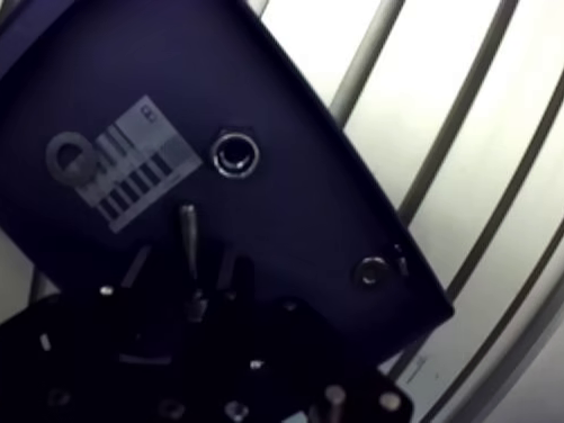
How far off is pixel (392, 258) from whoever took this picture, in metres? 0.193m
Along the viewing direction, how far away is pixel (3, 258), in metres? 0.182m
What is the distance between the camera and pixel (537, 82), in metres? 0.176m
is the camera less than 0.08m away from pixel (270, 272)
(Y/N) N
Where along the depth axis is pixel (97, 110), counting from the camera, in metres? 0.157m
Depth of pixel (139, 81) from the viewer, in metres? 0.156m
